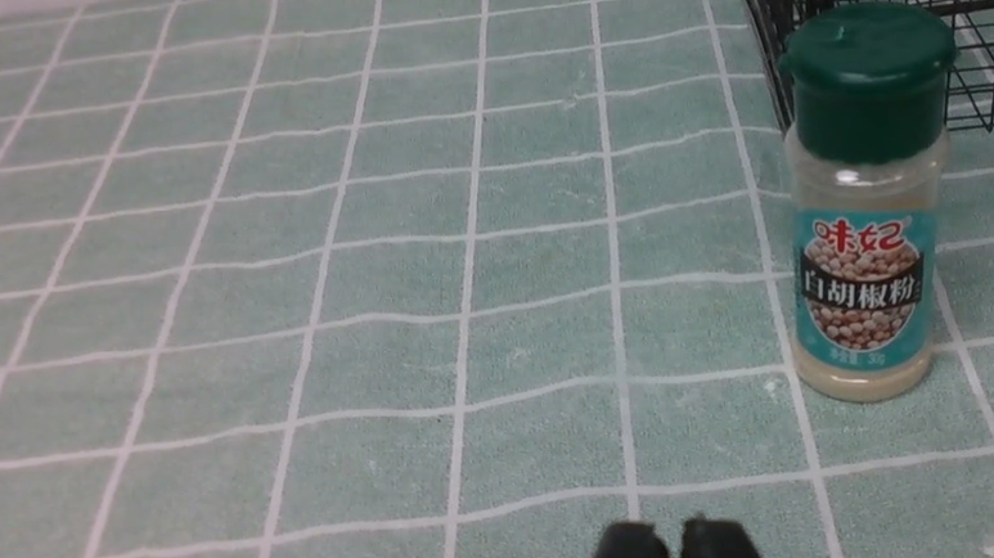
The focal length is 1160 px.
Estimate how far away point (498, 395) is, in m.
0.32
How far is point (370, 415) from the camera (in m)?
0.32
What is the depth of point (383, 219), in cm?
39.2
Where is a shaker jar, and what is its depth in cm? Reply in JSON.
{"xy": [866, 212], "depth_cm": 26.7}
